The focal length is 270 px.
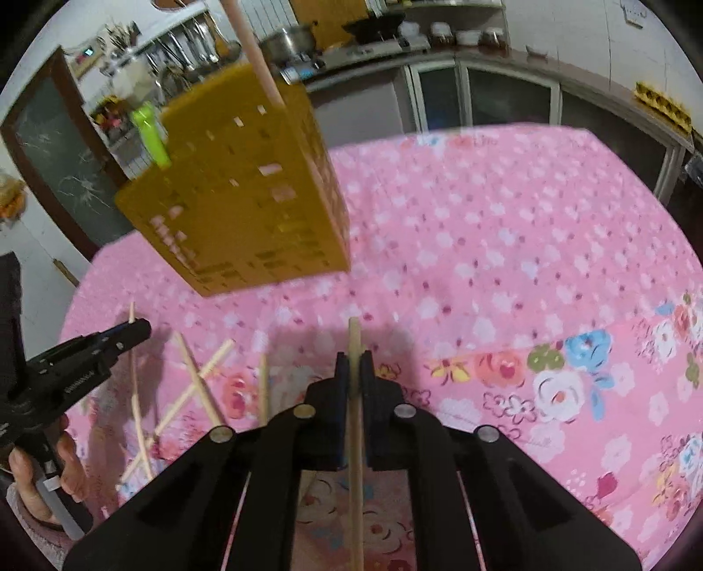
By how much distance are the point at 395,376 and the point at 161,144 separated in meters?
0.26

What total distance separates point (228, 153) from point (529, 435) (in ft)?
0.75

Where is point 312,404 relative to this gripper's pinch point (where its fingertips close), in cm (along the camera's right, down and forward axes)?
(-1.4, 0.0, -4.9)

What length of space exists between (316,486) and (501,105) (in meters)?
1.38

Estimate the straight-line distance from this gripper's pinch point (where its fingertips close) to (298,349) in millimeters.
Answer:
61

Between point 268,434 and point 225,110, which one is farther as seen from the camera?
point 225,110

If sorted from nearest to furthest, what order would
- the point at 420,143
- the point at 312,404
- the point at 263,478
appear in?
1. the point at 263,478
2. the point at 312,404
3. the point at 420,143

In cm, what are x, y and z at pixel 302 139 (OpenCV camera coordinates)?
(-2.8, -8.4, 13.4)

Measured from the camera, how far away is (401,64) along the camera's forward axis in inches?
32.07

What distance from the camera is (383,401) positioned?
80 millimetres

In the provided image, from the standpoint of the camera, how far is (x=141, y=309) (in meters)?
0.26

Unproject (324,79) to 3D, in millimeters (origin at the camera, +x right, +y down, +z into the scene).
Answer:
(-101, -766, 771)

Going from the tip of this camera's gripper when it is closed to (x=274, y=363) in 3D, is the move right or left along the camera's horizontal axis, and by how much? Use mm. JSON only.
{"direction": "left", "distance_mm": 55}

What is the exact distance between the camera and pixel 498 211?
202 mm

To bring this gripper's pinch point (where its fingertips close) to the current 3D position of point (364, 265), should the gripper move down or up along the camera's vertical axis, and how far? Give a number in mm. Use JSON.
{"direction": "up", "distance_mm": 54}

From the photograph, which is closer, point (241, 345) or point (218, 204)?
point (218, 204)

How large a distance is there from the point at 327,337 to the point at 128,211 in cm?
18.0

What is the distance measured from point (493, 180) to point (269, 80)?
221mm

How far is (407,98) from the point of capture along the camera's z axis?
3.147ft

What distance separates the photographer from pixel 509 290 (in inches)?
6.32

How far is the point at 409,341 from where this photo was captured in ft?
0.53

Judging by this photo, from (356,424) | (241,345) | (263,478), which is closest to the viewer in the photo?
(263,478)

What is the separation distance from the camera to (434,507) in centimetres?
3.9

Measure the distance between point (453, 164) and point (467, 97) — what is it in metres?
1.16

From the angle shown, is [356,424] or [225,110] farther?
[225,110]

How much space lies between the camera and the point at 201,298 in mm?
233

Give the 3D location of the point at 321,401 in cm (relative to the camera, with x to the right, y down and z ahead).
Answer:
(-1.0, 3.6, 8.2)
